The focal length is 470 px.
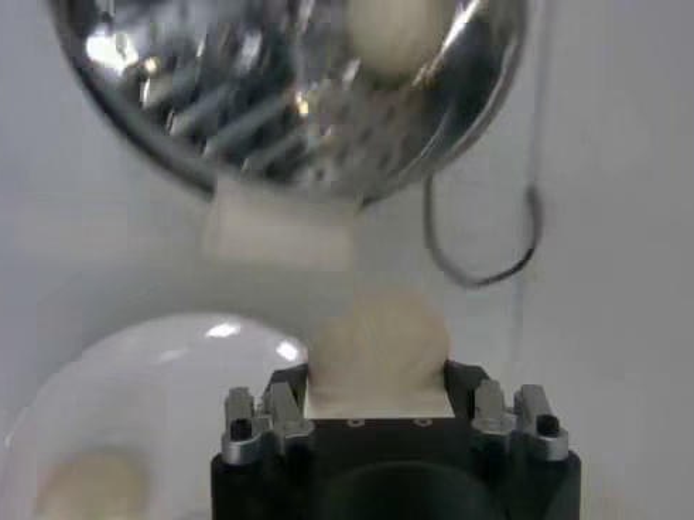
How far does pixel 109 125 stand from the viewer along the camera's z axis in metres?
0.282

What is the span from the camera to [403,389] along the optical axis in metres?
0.218

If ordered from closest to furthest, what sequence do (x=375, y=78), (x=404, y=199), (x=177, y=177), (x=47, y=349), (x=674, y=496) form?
1. (x=177, y=177)
2. (x=375, y=78)
3. (x=47, y=349)
4. (x=404, y=199)
5. (x=674, y=496)

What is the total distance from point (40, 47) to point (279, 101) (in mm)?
253

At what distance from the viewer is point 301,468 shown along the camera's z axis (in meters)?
0.140

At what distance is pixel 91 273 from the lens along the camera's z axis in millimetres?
414

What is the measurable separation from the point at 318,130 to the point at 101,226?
0.225 metres

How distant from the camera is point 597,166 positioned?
0.603 m

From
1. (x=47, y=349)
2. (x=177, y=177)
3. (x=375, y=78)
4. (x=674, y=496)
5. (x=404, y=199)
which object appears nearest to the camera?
(x=177, y=177)

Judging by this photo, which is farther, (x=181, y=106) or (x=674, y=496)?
(x=674, y=496)

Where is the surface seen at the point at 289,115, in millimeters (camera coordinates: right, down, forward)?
(-41, -101, 329)

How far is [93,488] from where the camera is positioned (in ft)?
1.311

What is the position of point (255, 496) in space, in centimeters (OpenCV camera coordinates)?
(-2.6, 6.7, 13.1)

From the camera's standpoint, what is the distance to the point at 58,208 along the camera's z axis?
1.345 ft

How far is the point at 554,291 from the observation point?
1.876 ft

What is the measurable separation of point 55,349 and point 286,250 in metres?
0.263

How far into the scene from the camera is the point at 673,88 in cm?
65.3

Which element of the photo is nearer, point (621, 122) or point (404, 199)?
point (404, 199)

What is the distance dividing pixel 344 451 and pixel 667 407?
66.3cm

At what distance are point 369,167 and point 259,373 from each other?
227 millimetres

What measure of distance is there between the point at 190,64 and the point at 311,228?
139 millimetres

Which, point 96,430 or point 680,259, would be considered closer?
point 96,430

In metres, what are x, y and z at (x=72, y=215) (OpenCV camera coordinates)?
(-0.241, -0.039, 0.413)
